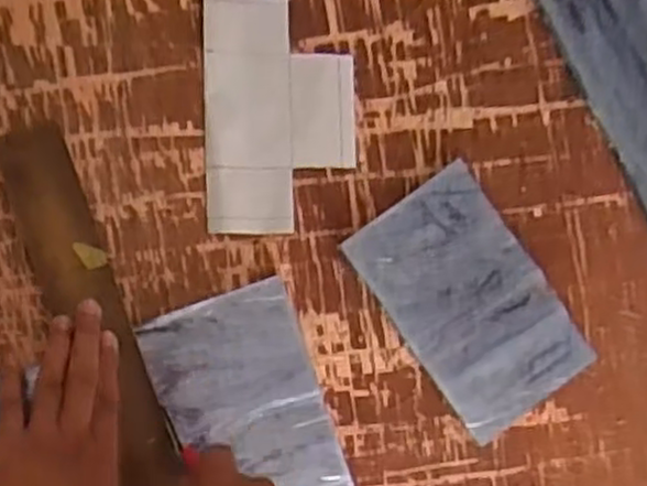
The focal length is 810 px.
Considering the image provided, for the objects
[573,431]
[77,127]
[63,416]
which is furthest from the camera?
[573,431]

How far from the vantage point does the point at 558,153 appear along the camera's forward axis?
2.108 ft

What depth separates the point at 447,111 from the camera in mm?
625

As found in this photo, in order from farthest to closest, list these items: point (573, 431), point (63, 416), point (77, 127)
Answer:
point (573, 431), point (77, 127), point (63, 416)

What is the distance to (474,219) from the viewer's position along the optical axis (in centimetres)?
60.5

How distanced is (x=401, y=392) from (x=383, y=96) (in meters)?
0.210

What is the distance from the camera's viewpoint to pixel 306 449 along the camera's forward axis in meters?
0.548

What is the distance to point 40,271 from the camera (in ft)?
1.722

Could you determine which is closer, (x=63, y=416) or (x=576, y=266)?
(x=63, y=416)

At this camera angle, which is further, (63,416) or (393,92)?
(393,92)

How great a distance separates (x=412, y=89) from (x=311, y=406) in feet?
0.780

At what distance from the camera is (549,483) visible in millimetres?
597

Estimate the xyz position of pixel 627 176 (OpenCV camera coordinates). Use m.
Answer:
(0.214, -0.043, 0.649)

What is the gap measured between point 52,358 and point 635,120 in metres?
0.450

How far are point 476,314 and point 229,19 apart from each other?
269 mm

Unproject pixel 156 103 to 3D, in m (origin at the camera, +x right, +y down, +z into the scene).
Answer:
(-0.116, -0.096, 0.569)

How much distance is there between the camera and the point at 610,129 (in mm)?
652

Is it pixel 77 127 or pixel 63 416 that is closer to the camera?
pixel 63 416

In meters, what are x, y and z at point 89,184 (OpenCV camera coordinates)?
(-0.159, -0.040, 0.544)

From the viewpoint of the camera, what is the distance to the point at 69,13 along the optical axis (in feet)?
1.856

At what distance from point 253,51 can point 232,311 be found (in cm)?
18.3

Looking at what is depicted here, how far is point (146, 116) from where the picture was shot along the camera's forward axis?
566mm

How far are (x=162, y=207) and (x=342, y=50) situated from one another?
172 millimetres
